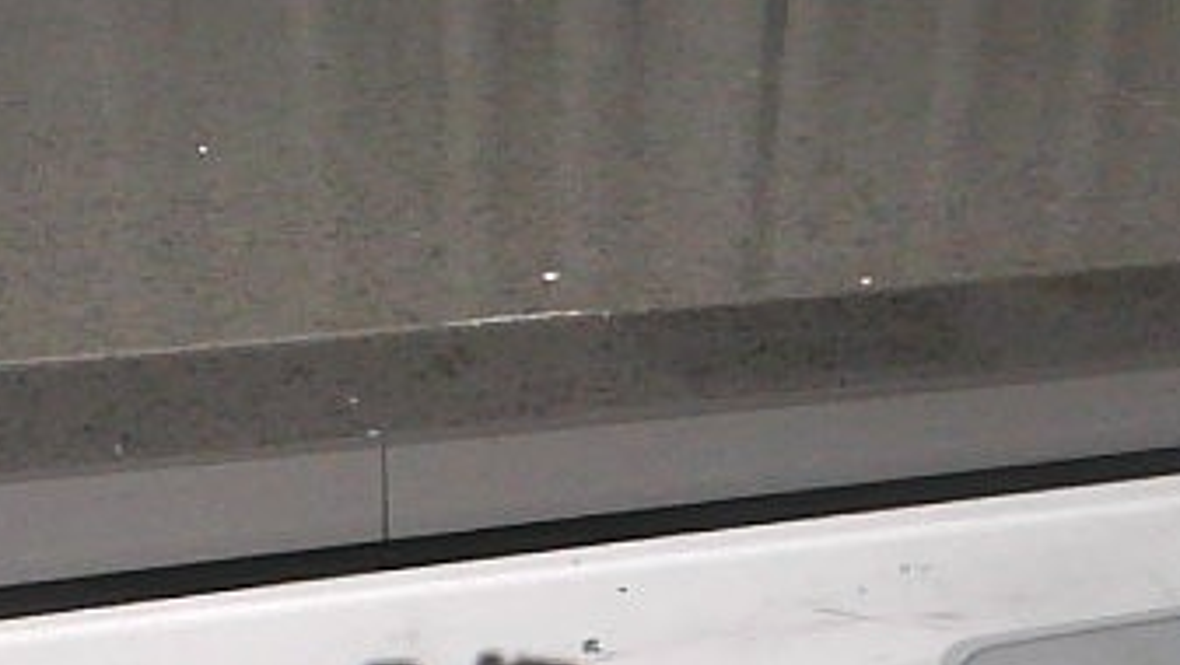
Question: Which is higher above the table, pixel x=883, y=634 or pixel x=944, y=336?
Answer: Of pixel x=883, y=634 and pixel x=944, y=336, pixel x=944, y=336 is higher.

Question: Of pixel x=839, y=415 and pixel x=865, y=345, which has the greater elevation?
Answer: The one that's higher is pixel x=865, y=345.

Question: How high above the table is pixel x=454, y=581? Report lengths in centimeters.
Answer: Relative to the table, the height of pixel x=454, y=581 is 0 cm.

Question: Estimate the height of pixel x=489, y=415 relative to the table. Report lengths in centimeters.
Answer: Measured up from the table, pixel x=489, y=415 is at 6 cm.

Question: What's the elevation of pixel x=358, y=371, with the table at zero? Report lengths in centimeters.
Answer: Relative to the table, the height of pixel x=358, y=371 is 8 cm.

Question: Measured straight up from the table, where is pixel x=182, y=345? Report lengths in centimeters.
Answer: Relative to the table, the height of pixel x=182, y=345 is 9 cm.

